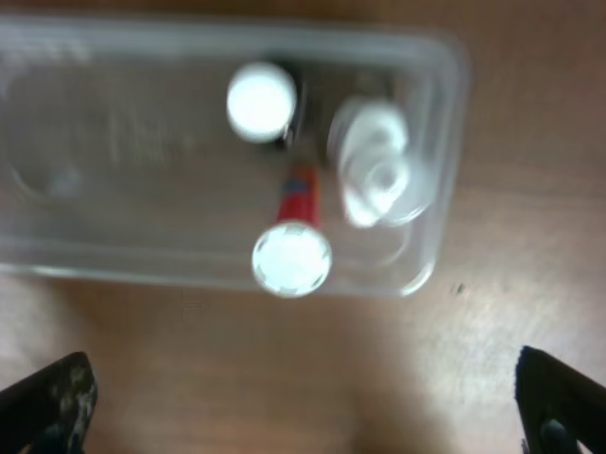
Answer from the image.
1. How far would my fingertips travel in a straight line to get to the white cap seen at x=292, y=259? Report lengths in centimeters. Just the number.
8
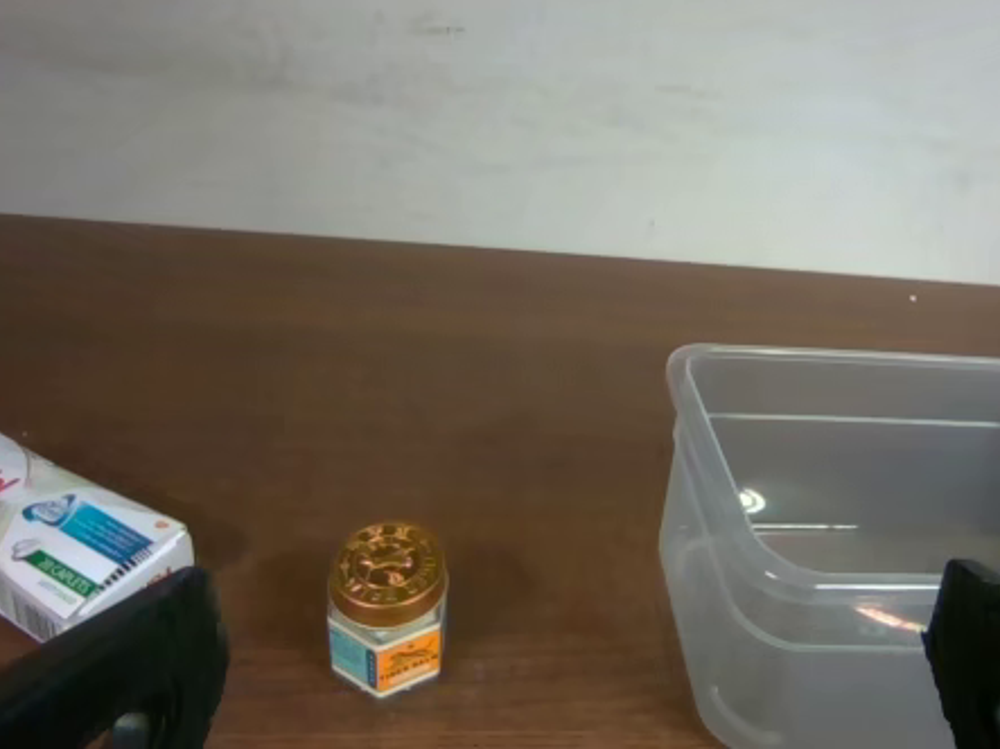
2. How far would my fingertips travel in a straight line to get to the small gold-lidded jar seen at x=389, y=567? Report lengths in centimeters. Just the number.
17
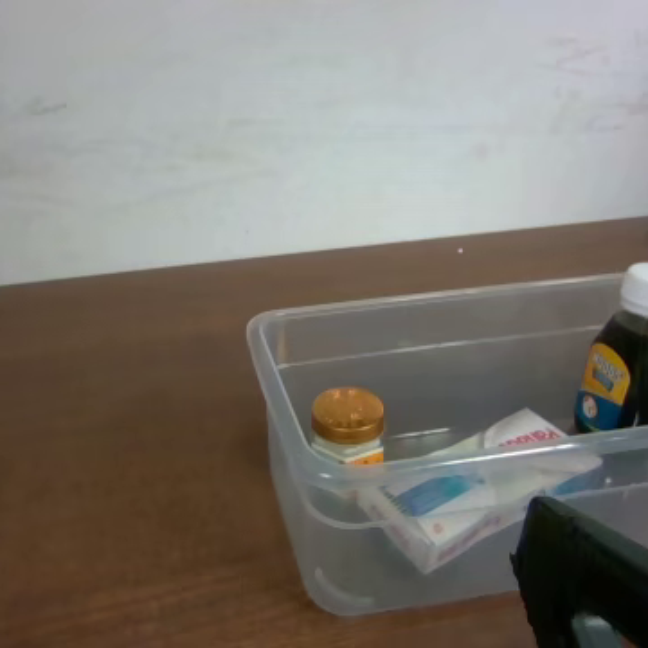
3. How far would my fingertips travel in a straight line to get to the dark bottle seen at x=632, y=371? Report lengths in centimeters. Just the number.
32
